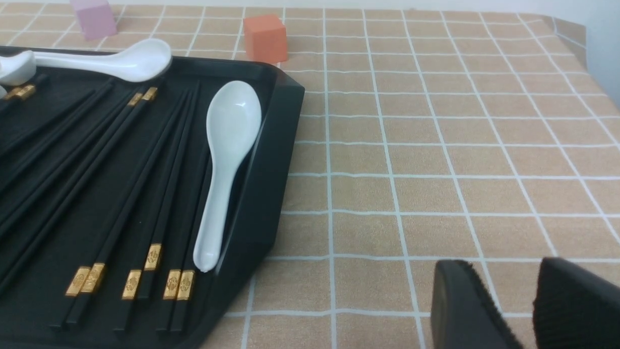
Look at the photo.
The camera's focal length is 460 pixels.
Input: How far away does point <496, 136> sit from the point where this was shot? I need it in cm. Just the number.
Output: 39.9
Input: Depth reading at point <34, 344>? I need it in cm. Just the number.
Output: 23.4
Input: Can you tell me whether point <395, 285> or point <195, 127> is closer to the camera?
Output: point <395, 285>
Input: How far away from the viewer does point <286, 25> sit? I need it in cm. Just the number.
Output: 55.9
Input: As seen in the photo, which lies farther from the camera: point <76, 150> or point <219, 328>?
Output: point <76, 150>
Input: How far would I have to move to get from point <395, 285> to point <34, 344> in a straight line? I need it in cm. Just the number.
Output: 19.9
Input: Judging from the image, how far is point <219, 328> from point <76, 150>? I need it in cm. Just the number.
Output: 19.2
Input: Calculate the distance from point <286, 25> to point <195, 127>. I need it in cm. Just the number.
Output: 23.9
